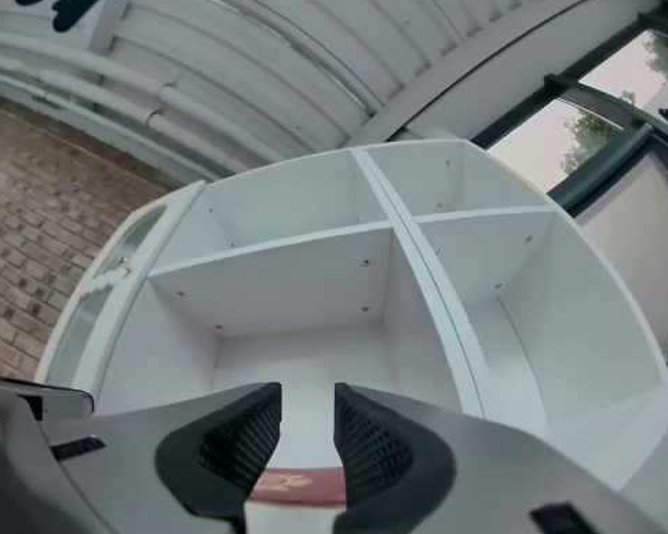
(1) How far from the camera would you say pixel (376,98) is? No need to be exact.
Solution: ~1250 mm
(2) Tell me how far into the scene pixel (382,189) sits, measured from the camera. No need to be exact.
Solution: ~340 mm
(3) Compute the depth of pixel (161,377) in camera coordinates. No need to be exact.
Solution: ~258 mm
